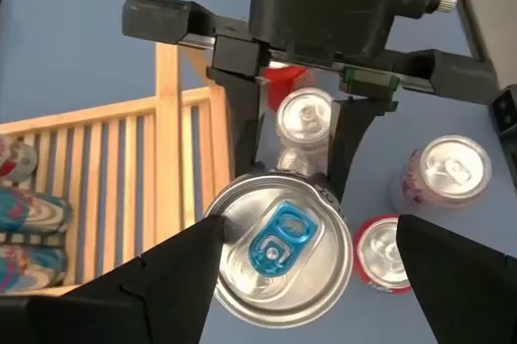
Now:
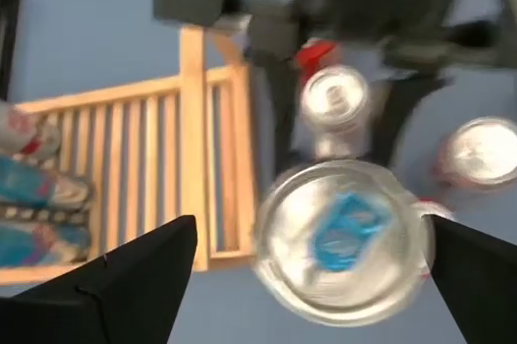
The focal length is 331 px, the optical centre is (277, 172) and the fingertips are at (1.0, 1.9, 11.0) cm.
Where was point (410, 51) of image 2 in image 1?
[361, 76]
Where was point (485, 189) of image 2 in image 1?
[454, 204]
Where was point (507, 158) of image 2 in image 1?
[472, 174]
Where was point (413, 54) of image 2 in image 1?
[365, 79]
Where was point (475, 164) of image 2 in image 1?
[443, 180]
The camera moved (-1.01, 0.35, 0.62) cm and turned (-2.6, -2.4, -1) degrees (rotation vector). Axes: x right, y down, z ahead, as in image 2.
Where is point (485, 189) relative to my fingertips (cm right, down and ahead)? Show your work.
In image 1: (454, 204)
Lens distortion: small, but the parallax is too slight for a reliable depth
Estimated depth ~ 27.6 cm
Right of the camera ~ 17.6 cm
Down from the camera ~ 1.5 cm
Offset = (right, down, depth) - fingertips = (17.6, 1.5, 27.6) - (1.0, 1.9, 11.0) = (16.6, -0.4, 16.6) cm
Between the fingers? no
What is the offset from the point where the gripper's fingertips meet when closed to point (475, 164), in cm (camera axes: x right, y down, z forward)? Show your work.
In image 1: (443, 180)
Lens distortion: small, but the parallax is too slight for a reliable depth
Estimated depth ~ 27.3 cm
Right of the camera ~ 16.5 cm
Down from the camera ~ -0.7 cm
Offset = (right, down, depth) - fingertips = (16.5, -0.7, 27.3) - (1.0, 1.9, 11.0) = (15.5, -2.6, 16.3) cm
Between the fingers? no
